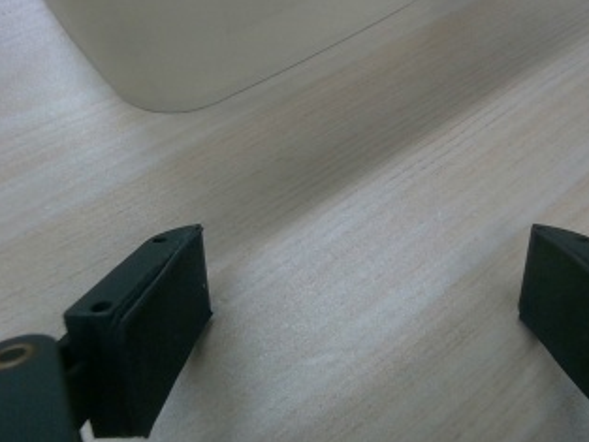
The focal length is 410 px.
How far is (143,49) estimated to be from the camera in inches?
4.68

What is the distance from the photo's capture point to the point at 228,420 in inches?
3.64

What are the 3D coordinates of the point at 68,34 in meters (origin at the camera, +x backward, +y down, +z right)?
(-0.160, -0.070, -0.084)

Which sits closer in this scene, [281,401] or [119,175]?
[281,401]

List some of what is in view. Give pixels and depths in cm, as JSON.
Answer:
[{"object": "bin", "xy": [219, 44], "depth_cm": 12.3}]

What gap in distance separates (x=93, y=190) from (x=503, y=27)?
0.522 feet

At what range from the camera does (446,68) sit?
143 mm

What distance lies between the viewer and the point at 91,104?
0.143 m

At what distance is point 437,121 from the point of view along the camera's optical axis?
0.432ft

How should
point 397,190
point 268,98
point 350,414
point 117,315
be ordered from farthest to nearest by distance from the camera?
point 268,98
point 397,190
point 350,414
point 117,315

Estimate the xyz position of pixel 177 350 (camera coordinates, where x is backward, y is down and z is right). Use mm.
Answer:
(-76, 23, -21)

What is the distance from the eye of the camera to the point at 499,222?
0.368ft

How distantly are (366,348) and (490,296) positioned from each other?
0.036 m

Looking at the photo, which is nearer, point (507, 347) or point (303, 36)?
point (507, 347)

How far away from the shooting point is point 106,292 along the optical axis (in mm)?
64

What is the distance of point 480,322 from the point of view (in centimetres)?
9.9

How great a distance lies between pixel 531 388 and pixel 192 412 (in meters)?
0.079

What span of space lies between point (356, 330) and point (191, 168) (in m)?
0.069
